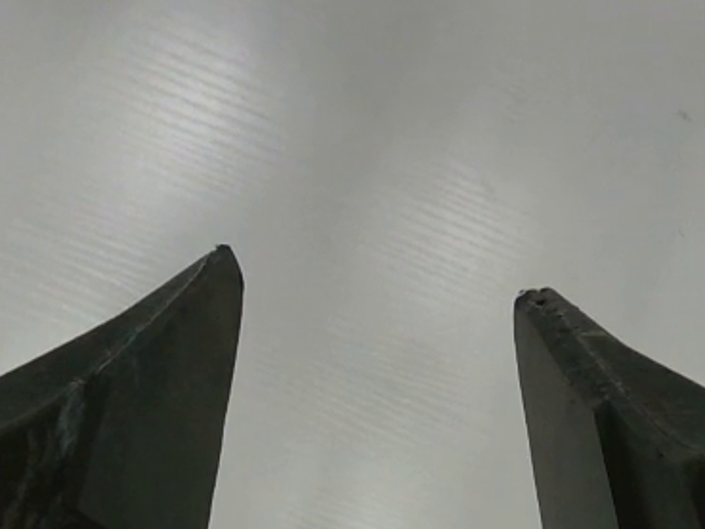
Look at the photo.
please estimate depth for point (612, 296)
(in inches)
Approximately 14.0 in.
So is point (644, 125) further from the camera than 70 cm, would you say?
No.
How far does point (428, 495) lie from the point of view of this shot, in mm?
Approximately 326 mm.
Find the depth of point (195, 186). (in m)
Approximately 0.312 m.
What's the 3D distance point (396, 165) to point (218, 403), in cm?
Approximately 21.3 cm.
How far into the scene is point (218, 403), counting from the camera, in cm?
Approximately 13.7 cm.
